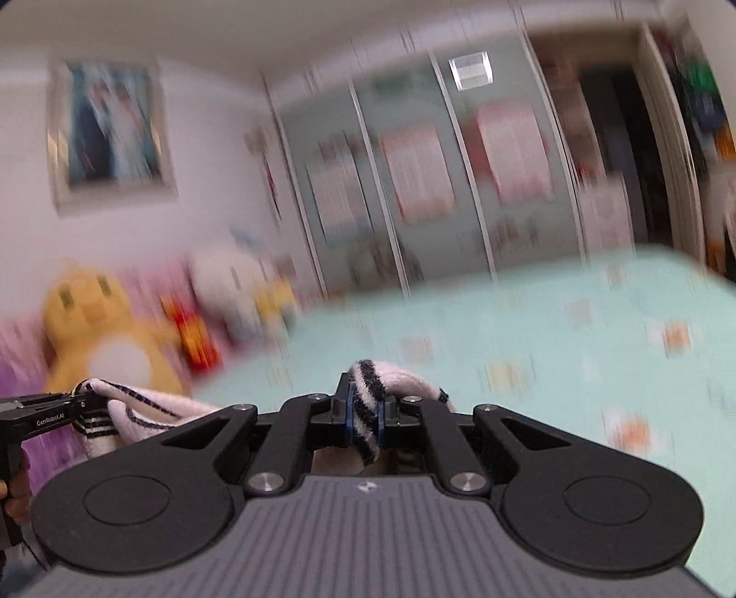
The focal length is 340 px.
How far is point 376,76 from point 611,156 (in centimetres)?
296.7

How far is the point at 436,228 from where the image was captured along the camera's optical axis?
2.391 m

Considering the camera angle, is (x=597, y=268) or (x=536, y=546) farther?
(x=597, y=268)

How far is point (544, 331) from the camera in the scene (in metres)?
0.910

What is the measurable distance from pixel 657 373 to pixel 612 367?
0.375ft

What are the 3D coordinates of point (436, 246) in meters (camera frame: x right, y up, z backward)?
(0.481, 0.394, -2.429)

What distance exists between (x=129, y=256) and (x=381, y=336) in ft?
3.962

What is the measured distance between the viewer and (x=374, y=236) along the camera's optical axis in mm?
2569

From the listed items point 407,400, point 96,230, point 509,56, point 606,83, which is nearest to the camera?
point 407,400

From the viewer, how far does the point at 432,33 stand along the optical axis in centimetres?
188.5

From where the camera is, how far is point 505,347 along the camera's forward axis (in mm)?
899

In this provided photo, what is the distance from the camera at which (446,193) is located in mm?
2283

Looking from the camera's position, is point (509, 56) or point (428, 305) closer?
point (428, 305)

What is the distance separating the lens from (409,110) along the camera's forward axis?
2.172m

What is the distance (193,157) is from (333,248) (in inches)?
51.98

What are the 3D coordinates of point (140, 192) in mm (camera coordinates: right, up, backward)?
(-1148, 540, -1378)

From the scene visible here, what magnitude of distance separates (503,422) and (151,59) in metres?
2.358

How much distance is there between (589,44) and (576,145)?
2.994 feet

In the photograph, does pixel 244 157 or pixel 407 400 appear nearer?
pixel 407 400

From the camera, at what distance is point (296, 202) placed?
2.687 metres

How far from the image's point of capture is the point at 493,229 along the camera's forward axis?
2.232 meters

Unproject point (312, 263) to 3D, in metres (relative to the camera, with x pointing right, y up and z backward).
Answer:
(-0.480, 0.313, -2.825)

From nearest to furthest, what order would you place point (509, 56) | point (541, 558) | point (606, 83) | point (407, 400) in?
point (541, 558) → point (407, 400) → point (509, 56) → point (606, 83)
